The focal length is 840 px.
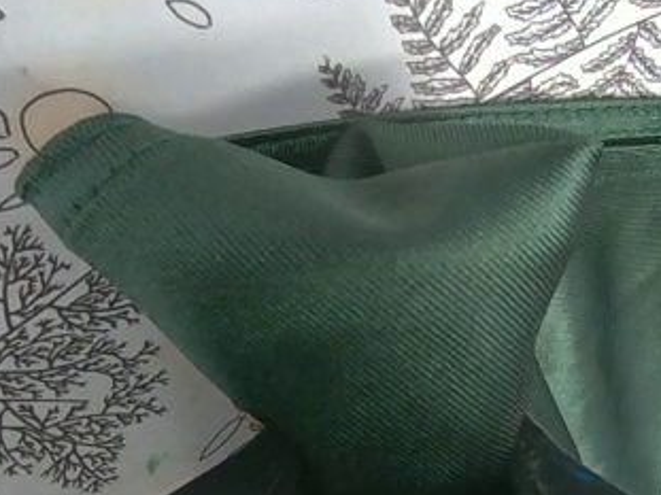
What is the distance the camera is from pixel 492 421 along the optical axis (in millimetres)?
111

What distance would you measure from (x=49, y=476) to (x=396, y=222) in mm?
70

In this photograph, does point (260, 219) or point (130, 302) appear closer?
point (260, 219)

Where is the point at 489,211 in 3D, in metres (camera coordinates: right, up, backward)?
(0.021, 0.005, -0.108)

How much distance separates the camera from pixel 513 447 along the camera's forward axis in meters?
0.108

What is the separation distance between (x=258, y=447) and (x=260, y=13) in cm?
5.6

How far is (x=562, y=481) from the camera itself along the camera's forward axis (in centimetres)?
9.4

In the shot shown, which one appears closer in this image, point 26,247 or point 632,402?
point 26,247

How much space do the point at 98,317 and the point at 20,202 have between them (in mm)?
21

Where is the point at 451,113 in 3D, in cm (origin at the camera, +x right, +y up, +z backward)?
(1.9, 2.1, -13.1)

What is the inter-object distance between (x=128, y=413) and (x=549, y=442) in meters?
0.065

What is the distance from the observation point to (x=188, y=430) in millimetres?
139

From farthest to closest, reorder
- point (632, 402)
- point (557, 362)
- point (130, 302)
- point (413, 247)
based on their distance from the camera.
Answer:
point (632, 402) > point (557, 362) > point (130, 302) > point (413, 247)

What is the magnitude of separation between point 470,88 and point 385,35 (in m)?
0.018

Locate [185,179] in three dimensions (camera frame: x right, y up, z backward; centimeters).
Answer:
(-1.7, 0.8, -10.5)

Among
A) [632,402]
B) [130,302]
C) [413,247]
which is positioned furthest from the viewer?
[632,402]

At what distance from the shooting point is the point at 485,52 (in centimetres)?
12.9

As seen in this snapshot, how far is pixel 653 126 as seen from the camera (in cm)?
15.1

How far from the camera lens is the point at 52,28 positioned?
10.1 centimetres

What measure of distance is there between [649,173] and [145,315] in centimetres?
9.9

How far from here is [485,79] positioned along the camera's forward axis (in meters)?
0.131

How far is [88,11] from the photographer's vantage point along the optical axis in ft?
0.335

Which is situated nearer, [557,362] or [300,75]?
[300,75]
